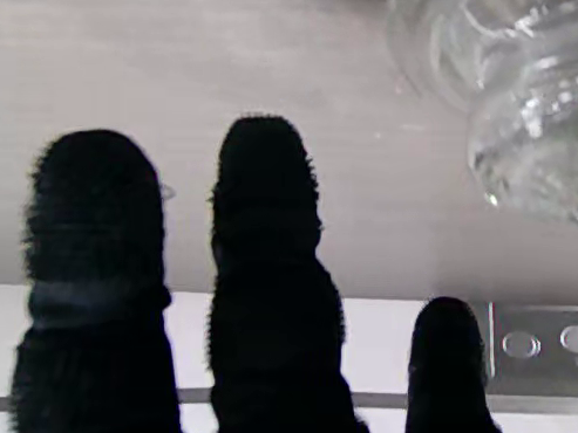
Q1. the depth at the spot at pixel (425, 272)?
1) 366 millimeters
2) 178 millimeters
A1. 1) 366 millimeters

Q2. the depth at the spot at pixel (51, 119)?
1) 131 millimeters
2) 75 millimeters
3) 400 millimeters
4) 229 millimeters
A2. 4) 229 millimeters

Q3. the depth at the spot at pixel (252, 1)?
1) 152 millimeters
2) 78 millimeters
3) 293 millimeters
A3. 1) 152 millimeters

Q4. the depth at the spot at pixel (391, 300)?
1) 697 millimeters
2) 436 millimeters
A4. 2) 436 millimeters

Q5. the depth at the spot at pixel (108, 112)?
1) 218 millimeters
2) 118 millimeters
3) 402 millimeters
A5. 1) 218 millimeters

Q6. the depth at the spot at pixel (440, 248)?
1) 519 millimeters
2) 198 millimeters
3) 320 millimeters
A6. 3) 320 millimeters

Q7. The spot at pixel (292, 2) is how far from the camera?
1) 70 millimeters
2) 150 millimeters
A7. 2) 150 millimeters

